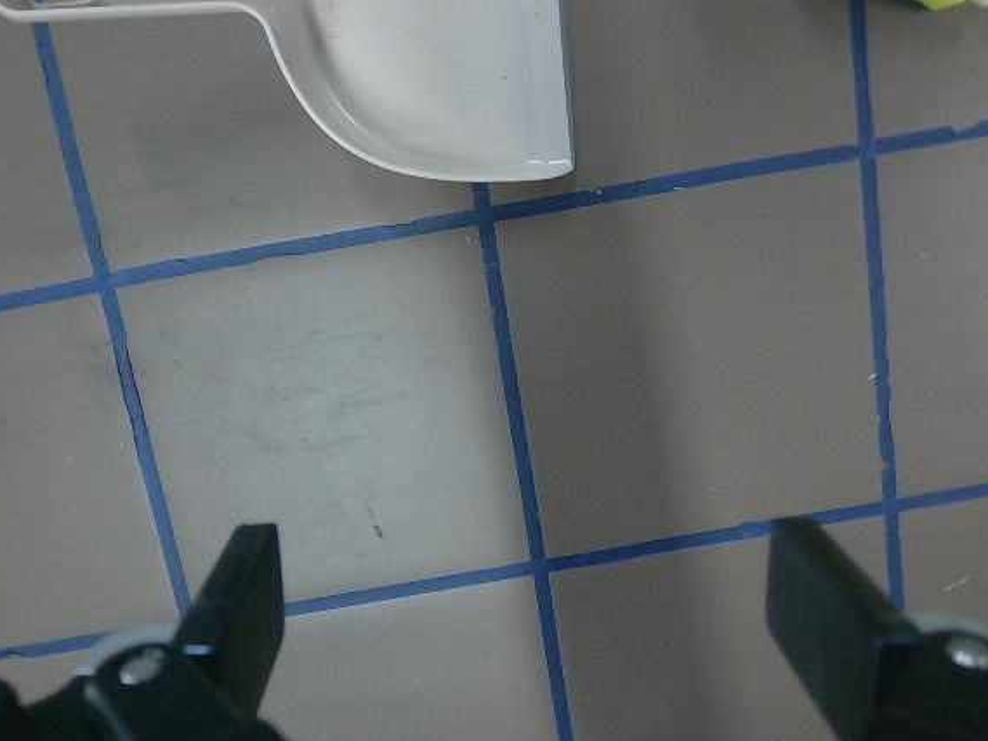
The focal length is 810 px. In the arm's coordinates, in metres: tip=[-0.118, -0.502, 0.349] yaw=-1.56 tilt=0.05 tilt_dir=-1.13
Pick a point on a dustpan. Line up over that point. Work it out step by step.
Dustpan: pixel (417, 39)
Spot straight below the gripper: (472, 287)
Gap right in the image: about -0.029 m
Gap up in the image: about 0.148 m
Image right, in the arm's axes = (cos(yaw), sin(yaw)) = (cos(-1.56), sin(-1.56)) = (0.011, -1.000)
Image up, in the arm's axes = (-sin(yaw), cos(yaw)) = (1.000, 0.011)
Move = gap right * image right + gap up * image up = -0.029 * (0.011, -1.000) + 0.148 * (1.000, 0.011) = (0.148, 0.031) m
New position = tip + move = (-0.118, -0.502) + (0.148, 0.031) = (0.030, -0.471) m
Distance to move = sqrt(0.148^2 + 0.031^2) = 0.151 m
Lined up to begin with (within 0.02 m)? 0.151 >= 0.02, so no
